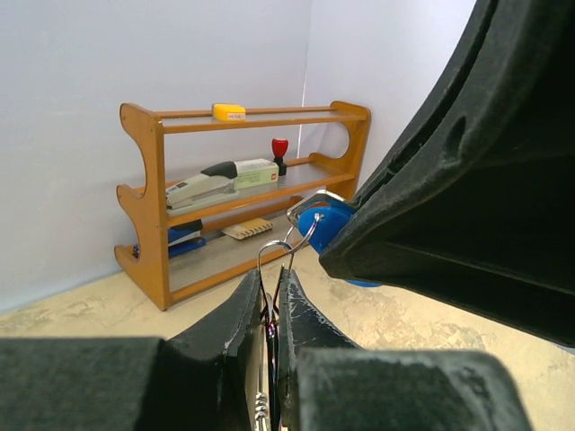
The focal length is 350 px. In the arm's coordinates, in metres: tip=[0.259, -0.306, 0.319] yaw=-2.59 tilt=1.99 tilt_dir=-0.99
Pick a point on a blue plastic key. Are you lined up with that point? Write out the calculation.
Blue plastic key: at (323, 226)
Going straight down, the gripper lands: below the image
Error right in the image ≈ 0.016 m
Error up in the image ≈ -0.019 m (measured in the arm's xy plane; from this camera angle, the point appears above the landing spot)
Image right, in the arm's axes = (cos(yaw), sin(yaw)) = (cos(-2.59), sin(-2.59)) = (-0.852, -0.524)
Image up, in the arm's axes = (-sin(yaw), cos(yaw)) = (0.524, -0.852)
Move = error right · image right + error up · image up = 0.016 · (-0.852, -0.524) + (-0.019) · (0.524, -0.852) = (-0.024, 0.008) m
New position = tip + move = (0.259, -0.306) + (-0.024, 0.008) = (0.235, -0.298) m
Distance to move = √((-0.024)² + 0.008²) = 0.025 m
Lined up (within 0.02 m)? 0.025 ≥ 0.02, so no
